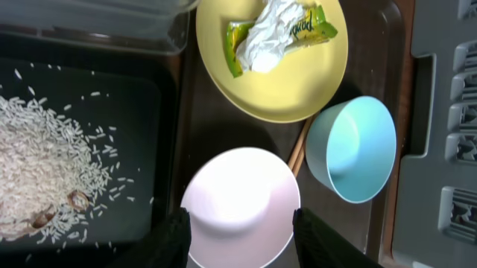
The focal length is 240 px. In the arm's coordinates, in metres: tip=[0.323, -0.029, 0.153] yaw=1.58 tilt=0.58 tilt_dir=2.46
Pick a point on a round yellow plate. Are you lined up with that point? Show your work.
Round yellow plate: at (280, 96)
Where the gripper would land: (177, 165)
Gap right in the image ~ 0.116 m
Gap up in the image ~ 0.076 m
Image right, in the arm's axes = (cos(yaw), sin(yaw)) = (cos(1.58), sin(1.58)) = (-0.009, 1.000)
Image up, in the arm's axes = (-sin(yaw), cos(yaw)) = (-1.000, -0.009)
Move = gap right * image right + gap up * image up = 0.116 * (-0.009, 1.000) + 0.076 * (-1.000, -0.009) = (-0.077, 0.115) m
Target = tip + move = (0.323, -0.029) + (-0.077, 0.115) = (0.246, 0.086) m
Length of the move = sqrt((-0.077)**2 + 0.115**2) = 0.138 m
Lined up (within 0.02 m)? 0.138 >= 0.02, so no
